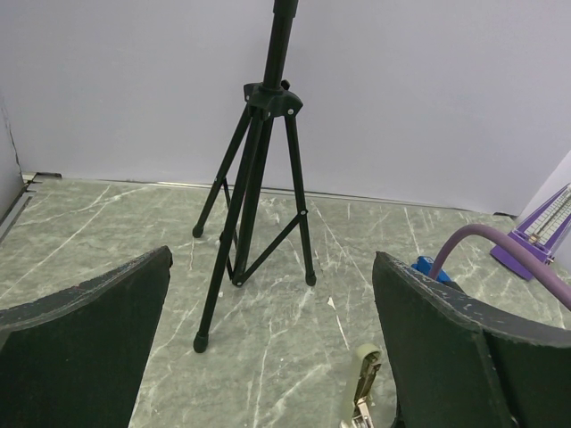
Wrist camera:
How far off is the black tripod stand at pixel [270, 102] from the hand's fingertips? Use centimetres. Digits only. 25.0
